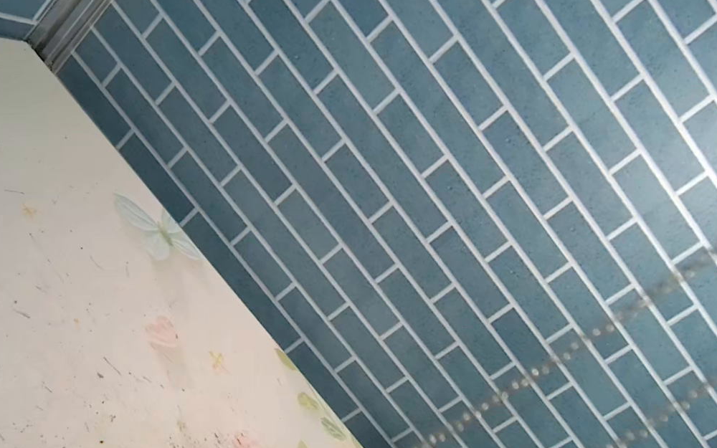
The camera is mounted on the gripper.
Q1. What distance is the point at (122,12) from the camera at in centimetres?
A1. 56.7 centimetres

Q2. How far off is the point at (701,289) from whoever took this picture in centimetres?
A2. 59.3 centimetres

Q3. Please compute the straight-line distance between the point at (88,139) and the point at (122,12). In centimetres, please.
A3. 16.1 centimetres

Q4. Let me know the depth of the point at (88,139). In centimetres, please.
A4. 51.1 centimetres

Q5. Is the point at (449,375) nearer to the camera than the point at (62,2), or the other way round?
A5. the point at (62,2)

Q6. Looking at this photo, what's the depth of the point at (595,238) in centimetres?
A6. 59.1 centimetres

Q7. What's the camera depth reading for the point at (492,307) in centimetres?
A7. 61.8 centimetres

